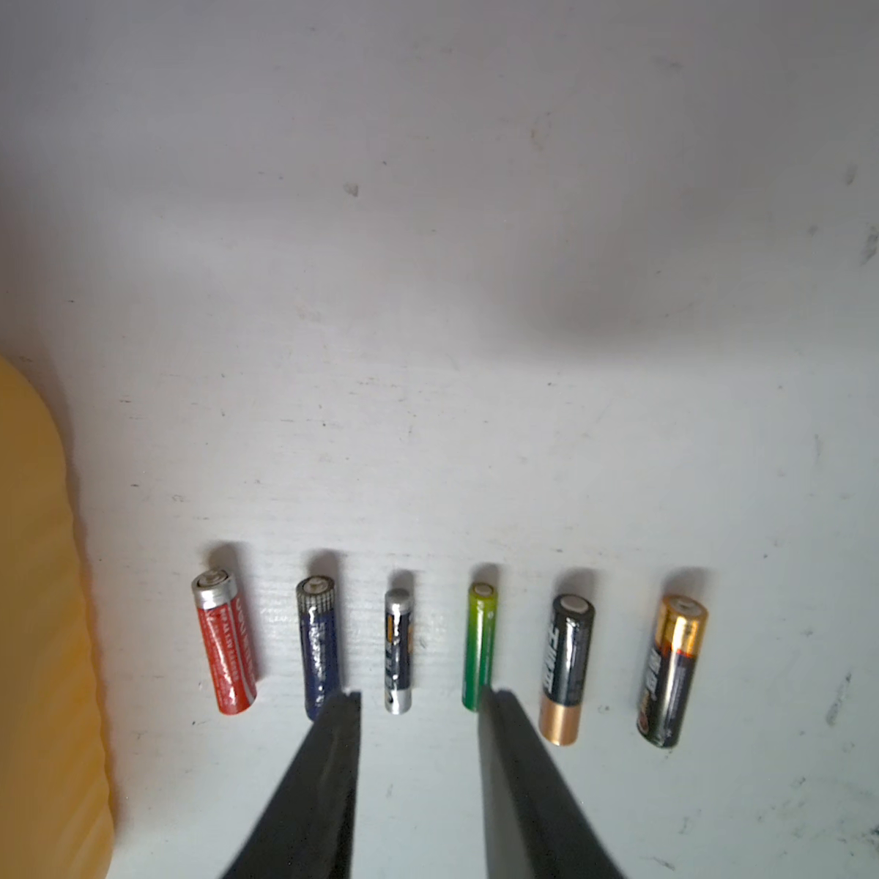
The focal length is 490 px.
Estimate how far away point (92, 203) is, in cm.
14.7
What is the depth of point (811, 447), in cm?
15.6
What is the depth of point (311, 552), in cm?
17.1
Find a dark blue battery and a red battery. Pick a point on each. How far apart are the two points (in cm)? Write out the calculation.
Dark blue battery: at (318, 587), depth ≈ 16.5 cm
Red battery: at (215, 587), depth ≈ 16.3 cm
Difference in the image plane ≈ 3.4 cm
Depth difference = 16.5 − 16.3 = 0.2 cm
Total distance = √(difference in the image plane² + depth difference²) = √(3.4² + 0.2²) = 3.4 cm
